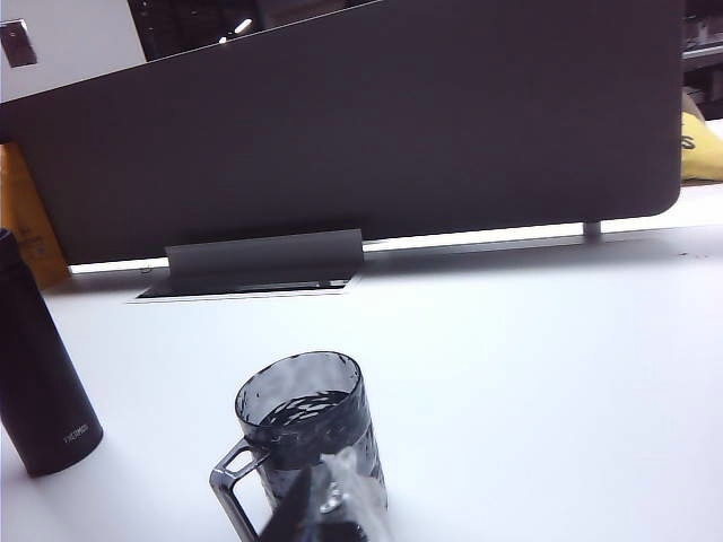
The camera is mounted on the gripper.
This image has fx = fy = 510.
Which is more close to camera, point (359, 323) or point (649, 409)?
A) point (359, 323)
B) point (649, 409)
B) point (649, 409)

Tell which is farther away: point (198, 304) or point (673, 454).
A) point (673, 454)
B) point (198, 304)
B) point (198, 304)

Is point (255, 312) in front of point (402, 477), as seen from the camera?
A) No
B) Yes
A) No

